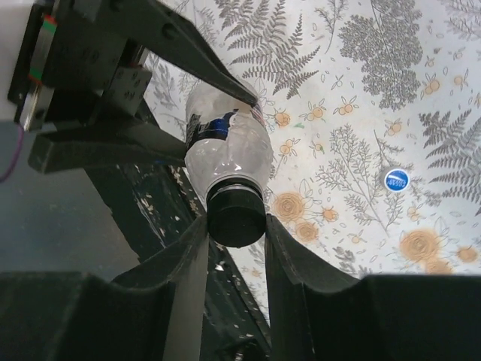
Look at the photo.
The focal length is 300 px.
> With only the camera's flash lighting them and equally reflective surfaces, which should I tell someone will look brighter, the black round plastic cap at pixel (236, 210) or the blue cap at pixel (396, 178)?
The black round plastic cap.
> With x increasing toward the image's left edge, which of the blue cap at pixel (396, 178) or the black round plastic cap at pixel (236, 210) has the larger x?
The black round plastic cap.
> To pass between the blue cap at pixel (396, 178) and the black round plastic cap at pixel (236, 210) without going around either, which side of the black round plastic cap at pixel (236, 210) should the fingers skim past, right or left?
Right.
